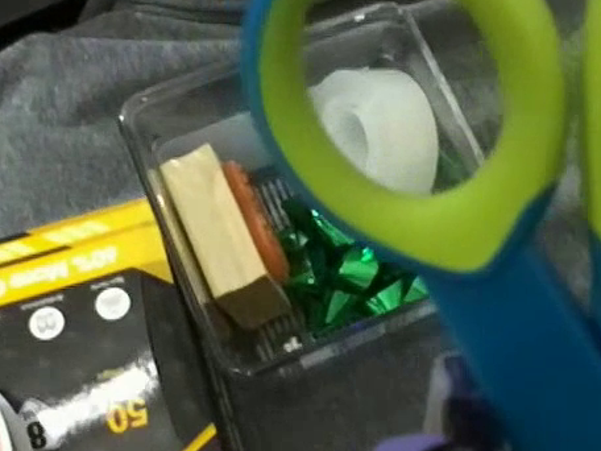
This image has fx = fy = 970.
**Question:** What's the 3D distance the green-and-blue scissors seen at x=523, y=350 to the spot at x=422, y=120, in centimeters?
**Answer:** About 20.1 centimeters, straight-line.

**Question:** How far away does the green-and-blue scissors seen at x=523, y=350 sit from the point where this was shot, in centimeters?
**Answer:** Around 12.9 centimeters.

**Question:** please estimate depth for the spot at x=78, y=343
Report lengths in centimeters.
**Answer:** Looks like 30.7 centimeters.

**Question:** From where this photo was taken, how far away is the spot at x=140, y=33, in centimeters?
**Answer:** Somewhere near 41.8 centimeters.

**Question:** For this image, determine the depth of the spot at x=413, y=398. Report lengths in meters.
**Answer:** Estimated at 0.352 meters.

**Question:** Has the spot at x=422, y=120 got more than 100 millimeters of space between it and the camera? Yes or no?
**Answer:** Yes

